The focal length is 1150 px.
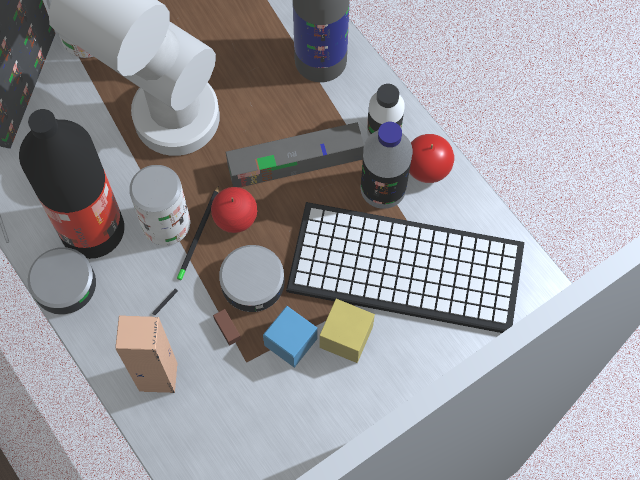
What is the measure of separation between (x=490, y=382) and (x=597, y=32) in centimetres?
190.2

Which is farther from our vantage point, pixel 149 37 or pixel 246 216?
pixel 246 216

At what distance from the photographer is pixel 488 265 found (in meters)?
1.537

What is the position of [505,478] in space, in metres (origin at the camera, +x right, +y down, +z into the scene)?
(0.370, 0.476, 2.300)

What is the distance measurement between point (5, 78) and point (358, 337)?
0.586m

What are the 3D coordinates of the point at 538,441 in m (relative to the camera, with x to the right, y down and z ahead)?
(0.385, 0.355, 2.032)

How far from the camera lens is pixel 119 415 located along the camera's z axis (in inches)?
58.07

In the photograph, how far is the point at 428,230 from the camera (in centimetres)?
155.4

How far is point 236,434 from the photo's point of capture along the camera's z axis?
1.466 m

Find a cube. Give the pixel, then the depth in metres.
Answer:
(290, 336), 1.463 metres

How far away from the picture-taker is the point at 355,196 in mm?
1591

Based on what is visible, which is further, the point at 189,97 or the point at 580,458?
the point at 580,458

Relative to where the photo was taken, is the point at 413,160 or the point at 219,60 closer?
the point at 413,160

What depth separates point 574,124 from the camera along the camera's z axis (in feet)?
8.746

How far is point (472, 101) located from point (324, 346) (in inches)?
52.26

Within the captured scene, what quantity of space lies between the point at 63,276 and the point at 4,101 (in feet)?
0.841

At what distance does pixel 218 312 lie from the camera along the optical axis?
1509mm

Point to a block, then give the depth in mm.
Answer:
(227, 327), 1501 mm

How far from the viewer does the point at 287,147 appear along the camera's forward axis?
1.573 metres
